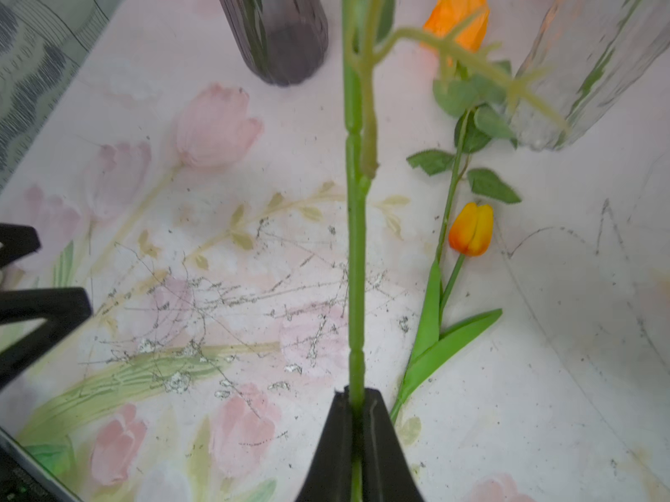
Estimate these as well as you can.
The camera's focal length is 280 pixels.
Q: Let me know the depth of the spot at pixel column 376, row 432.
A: 74 mm
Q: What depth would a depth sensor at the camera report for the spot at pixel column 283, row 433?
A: 261 mm
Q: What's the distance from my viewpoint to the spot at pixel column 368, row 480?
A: 63 mm
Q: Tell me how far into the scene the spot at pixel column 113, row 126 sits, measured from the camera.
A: 379 mm
